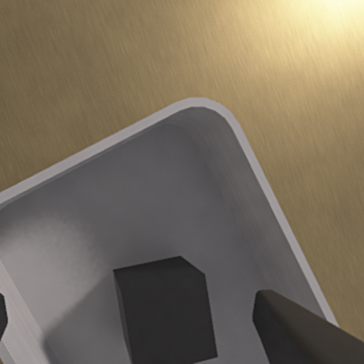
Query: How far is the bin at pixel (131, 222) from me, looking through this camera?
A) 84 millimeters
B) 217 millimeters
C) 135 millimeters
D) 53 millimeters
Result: B) 217 millimeters
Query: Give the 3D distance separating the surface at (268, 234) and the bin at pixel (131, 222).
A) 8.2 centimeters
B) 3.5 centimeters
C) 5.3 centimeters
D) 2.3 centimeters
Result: A) 8.2 centimeters
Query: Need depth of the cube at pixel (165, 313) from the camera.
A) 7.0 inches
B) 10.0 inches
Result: A) 7.0 inches
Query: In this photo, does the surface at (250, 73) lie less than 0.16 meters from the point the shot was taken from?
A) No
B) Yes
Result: A) No
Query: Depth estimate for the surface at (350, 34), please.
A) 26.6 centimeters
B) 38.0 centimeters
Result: A) 26.6 centimeters
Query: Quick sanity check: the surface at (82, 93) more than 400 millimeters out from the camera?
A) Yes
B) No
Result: B) No
